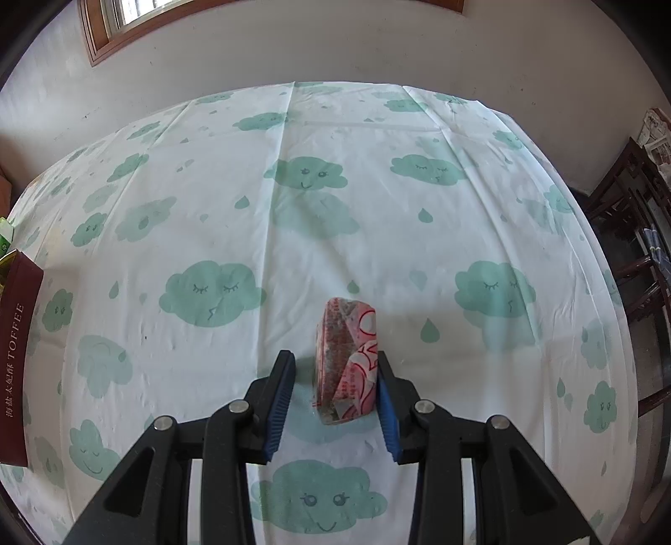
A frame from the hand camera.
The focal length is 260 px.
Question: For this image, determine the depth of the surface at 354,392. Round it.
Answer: 0.09m

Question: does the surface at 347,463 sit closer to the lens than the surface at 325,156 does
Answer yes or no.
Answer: yes

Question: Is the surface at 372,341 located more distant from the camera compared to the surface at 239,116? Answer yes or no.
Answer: no

